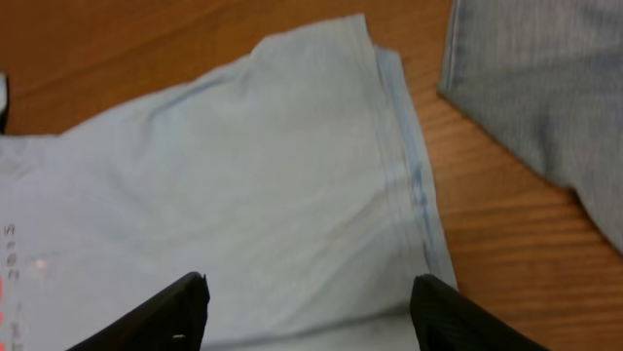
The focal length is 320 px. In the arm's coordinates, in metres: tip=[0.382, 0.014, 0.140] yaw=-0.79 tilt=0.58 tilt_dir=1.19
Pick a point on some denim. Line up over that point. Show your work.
Denim: at (532, 72)
Going straight down, the gripper lands at: (360, 239)
Gap right in the picture ≈ 0.115 m
Gap up in the picture ≈ 0.112 m
Picture right, in the arm's axes = (cos(yaw), sin(yaw)) = (cos(-0.79), sin(-0.79)) = (0.704, -0.710)
Picture up, in the arm's axes = (-sin(yaw), cos(yaw)) = (0.710, 0.704)
Move = gap right * picture right + gap up * picture up = 0.115 * (0.704, -0.710) + 0.112 * (0.710, 0.704) = (0.160, -0.003) m
Target = tip + move = (0.382, 0.014) + (0.160, -0.003) = (0.542, 0.011) m
Distance to move = sqrt(0.160^2 + (-0.003)^2) = 0.160 m
Already lined up (within 0.02 m)? 0.160 >= 0.02, so no
